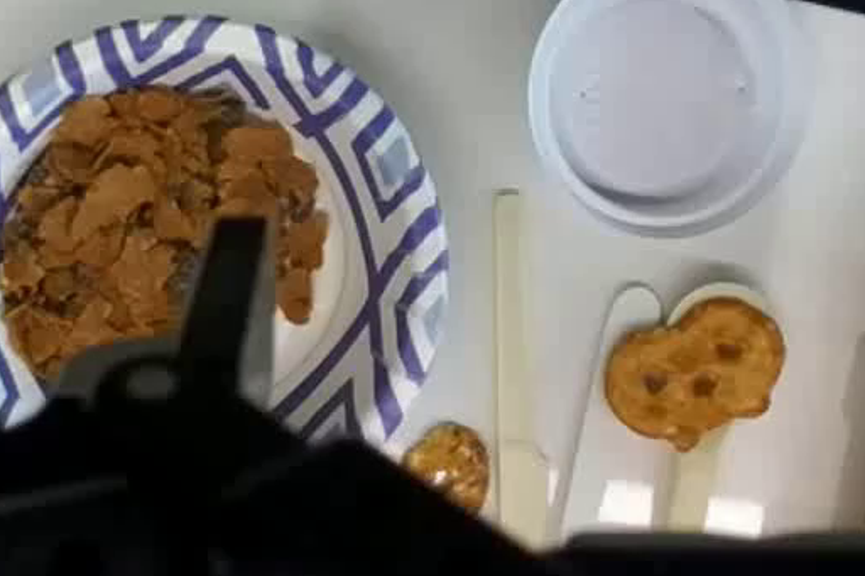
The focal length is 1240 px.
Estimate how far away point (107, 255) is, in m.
0.37
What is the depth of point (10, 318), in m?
0.37
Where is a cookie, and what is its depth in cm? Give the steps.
Pixel: (690, 372)
Edge pixels: (616, 413), (779, 331)
Size in pixels = √((779 - 616)² + (413 - 331)²) = 182 px
Actual size ≈ 6.0 cm
Depth = focal length · actual size / size in pixels = 1240 · 6.0 / 182 = 40.9 cm
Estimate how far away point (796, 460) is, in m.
0.42
